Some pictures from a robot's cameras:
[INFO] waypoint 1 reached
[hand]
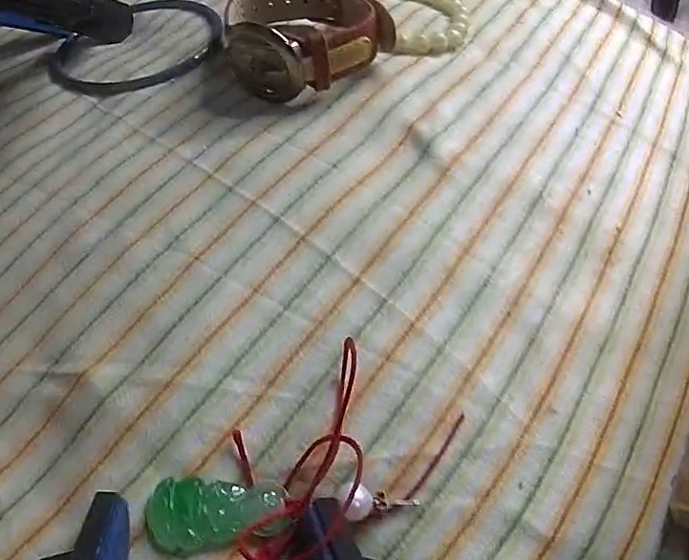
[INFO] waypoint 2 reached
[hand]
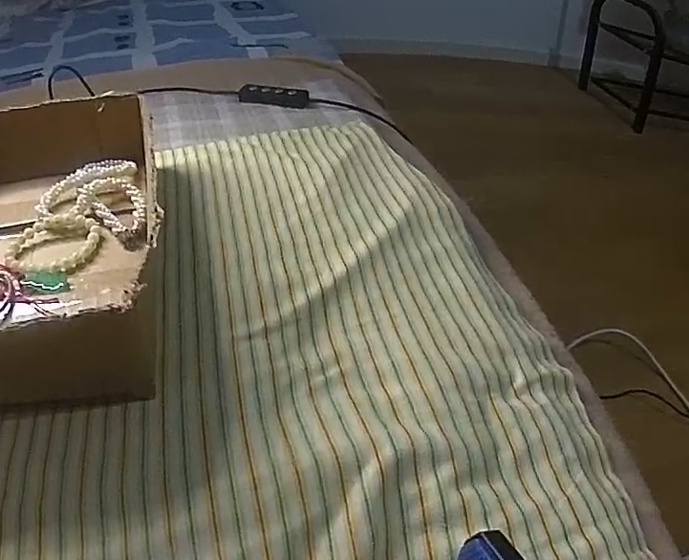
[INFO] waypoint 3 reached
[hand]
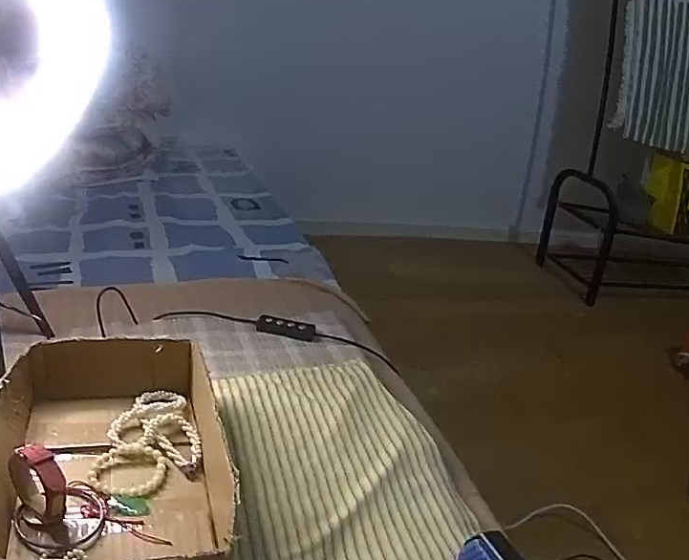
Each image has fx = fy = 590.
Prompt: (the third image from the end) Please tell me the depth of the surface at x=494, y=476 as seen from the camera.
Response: about 124 millimeters

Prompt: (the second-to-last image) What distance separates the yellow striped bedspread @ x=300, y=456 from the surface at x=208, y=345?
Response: about 83 millimeters

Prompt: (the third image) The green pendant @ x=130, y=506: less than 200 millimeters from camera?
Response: nope

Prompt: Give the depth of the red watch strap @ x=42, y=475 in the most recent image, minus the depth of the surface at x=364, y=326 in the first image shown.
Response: 201 millimeters

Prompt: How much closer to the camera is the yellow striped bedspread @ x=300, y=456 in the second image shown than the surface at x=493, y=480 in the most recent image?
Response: 771 millimeters

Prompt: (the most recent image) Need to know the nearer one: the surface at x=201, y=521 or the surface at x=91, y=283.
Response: the surface at x=201, y=521

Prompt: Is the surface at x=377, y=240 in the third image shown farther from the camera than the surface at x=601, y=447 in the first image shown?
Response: yep

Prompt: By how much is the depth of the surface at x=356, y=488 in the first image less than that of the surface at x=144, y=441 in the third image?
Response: 334 millimeters

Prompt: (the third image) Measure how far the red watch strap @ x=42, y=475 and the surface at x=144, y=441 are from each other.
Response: about 116 millimeters

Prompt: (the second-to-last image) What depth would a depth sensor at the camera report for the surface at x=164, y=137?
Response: about 493 millimeters

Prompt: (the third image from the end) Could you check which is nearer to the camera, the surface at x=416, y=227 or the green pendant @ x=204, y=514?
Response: the green pendant @ x=204, y=514

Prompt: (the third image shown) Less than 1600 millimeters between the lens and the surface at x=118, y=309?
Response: yep

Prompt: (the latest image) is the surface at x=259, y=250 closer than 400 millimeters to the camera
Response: nope

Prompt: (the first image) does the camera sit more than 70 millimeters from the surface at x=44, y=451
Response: yep

